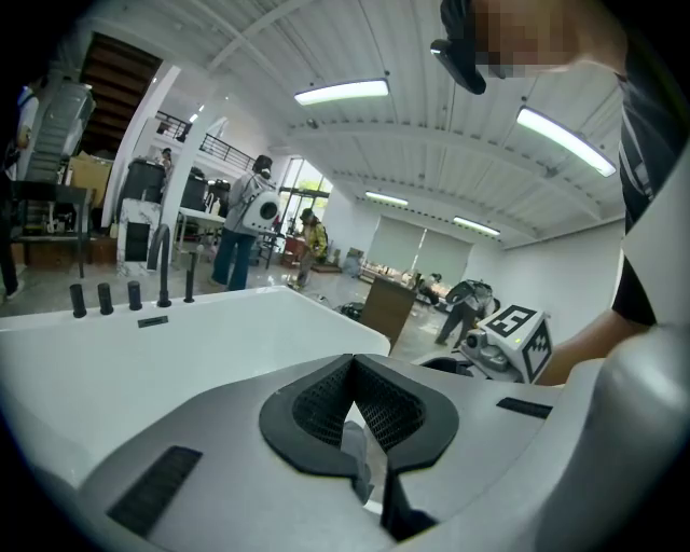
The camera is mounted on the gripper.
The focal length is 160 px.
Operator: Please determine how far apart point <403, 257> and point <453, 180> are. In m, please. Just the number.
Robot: 2.71
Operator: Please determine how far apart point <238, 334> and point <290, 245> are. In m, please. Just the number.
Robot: 3.56
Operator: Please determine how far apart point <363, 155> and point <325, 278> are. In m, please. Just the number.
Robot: 3.02
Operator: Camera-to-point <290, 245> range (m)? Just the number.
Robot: 3.94
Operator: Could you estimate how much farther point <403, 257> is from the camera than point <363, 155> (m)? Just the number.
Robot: 2.00
